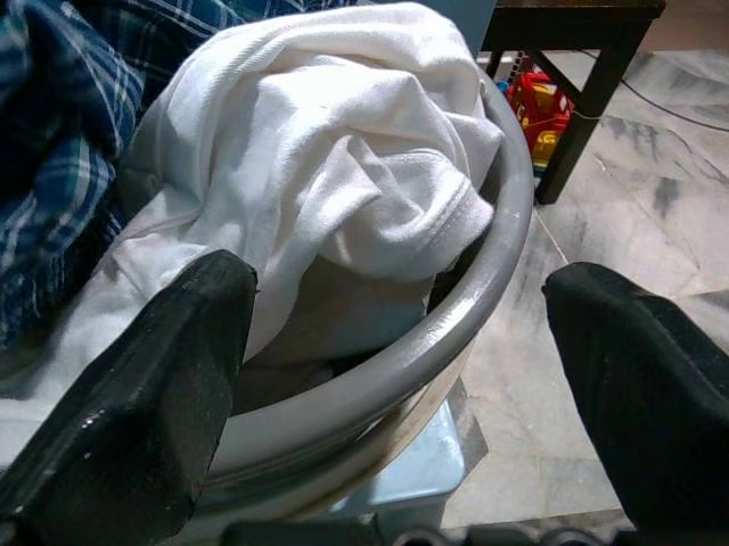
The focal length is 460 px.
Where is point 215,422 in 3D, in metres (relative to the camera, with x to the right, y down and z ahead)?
(-0.027, 0.028, 0.084)

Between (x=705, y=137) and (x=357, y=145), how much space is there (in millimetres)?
1464

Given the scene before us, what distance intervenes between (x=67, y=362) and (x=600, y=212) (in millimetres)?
1095

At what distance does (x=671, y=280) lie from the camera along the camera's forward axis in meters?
0.916

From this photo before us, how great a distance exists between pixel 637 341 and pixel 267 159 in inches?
3.70

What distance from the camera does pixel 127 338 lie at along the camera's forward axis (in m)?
0.068

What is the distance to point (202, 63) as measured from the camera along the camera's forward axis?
0.436 feet

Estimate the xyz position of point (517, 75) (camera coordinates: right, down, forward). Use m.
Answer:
(0.341, -0.432, 1.027)

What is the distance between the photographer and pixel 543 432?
0.716 m

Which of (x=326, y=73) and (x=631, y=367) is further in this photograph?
(x=326, y=73)

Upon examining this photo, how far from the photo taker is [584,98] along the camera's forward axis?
0.836 m

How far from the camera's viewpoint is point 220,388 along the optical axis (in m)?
0.084

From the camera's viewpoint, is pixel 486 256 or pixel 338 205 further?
pixel 486 256

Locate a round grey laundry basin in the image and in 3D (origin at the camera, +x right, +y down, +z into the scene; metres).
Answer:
(501, 240), at (0.049, -0.010, 0.165)

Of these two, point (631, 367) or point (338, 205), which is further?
point (338, 205)

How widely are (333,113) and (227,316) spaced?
6.7cm

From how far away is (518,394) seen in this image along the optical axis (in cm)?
75.4

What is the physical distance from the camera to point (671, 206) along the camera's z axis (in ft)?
3.441
